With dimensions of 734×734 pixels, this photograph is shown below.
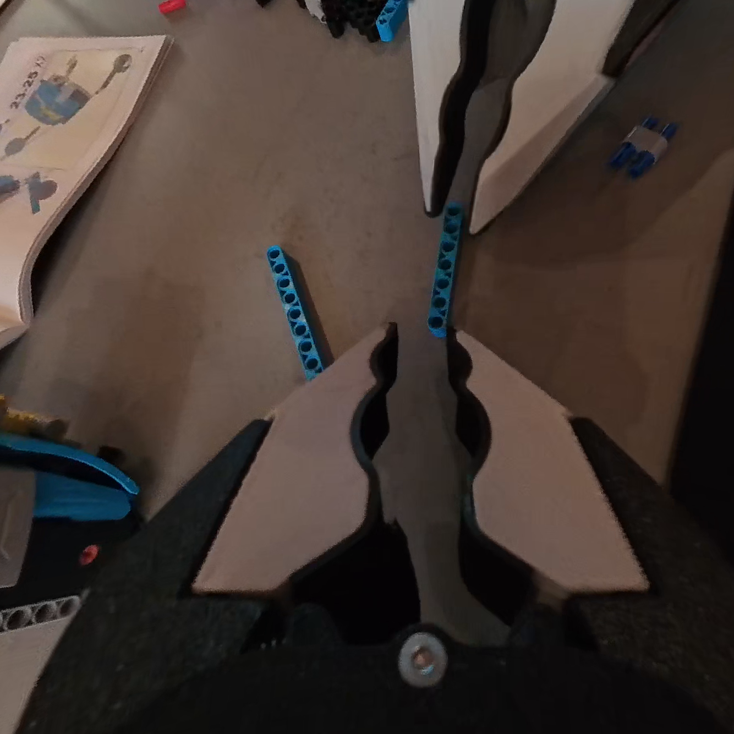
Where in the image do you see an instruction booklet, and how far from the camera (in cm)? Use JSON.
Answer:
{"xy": [25, 166], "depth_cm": 27.9}

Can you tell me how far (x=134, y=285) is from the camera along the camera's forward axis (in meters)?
0.236

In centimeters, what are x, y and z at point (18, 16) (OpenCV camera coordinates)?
(-23.3, -24.2, 35.0)

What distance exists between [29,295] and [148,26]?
182 mm

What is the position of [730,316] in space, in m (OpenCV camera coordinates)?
(0.118, -0.017, 0.127)

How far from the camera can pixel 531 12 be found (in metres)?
0.202

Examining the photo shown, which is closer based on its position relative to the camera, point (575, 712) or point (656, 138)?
point (575, 712)

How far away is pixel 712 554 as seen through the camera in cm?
6.0

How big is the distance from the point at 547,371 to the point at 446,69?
0.343ft

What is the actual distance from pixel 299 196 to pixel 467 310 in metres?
0.102

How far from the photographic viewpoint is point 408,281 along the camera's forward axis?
0.603ft

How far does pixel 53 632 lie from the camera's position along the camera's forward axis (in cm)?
19.4

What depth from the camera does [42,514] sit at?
15.8cm

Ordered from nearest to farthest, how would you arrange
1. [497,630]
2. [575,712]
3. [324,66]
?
[575,712], [497,630], [324,66]

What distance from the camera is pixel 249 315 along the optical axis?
207 millimetres

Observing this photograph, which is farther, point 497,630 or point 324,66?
point 324,66

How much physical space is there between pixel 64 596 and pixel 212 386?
8.6cm

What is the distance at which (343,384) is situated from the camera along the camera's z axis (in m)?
0.106
